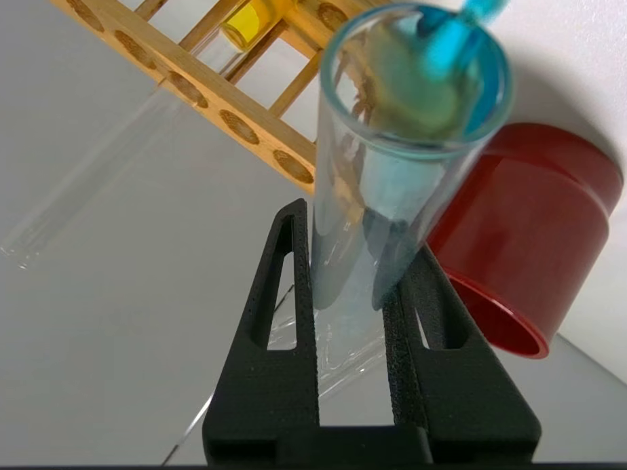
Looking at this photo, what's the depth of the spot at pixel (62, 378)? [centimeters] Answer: About 36.7 cm
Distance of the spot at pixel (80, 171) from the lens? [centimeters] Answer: About 38.4 cm
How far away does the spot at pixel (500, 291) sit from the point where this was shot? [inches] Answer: About 7.1 in
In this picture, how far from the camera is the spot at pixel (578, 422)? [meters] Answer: About 0.428 m
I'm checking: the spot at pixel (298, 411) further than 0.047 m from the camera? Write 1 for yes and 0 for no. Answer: 1
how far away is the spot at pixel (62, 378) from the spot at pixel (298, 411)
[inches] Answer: About 14.8 in
